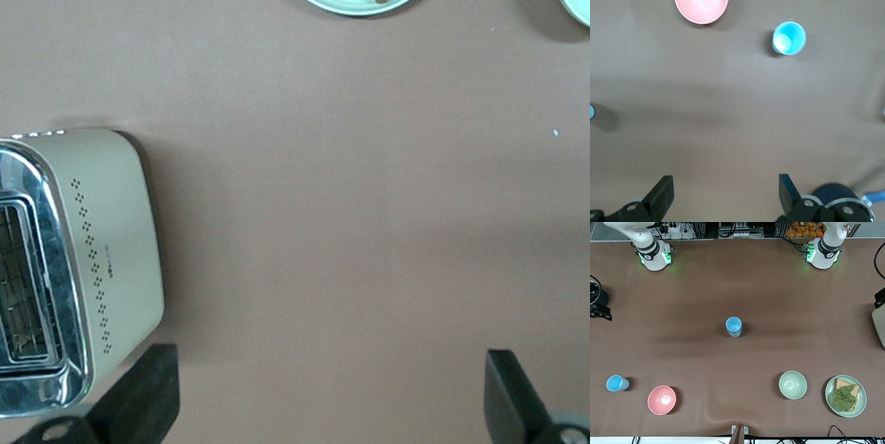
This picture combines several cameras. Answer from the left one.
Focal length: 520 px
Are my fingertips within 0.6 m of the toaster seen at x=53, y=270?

yep

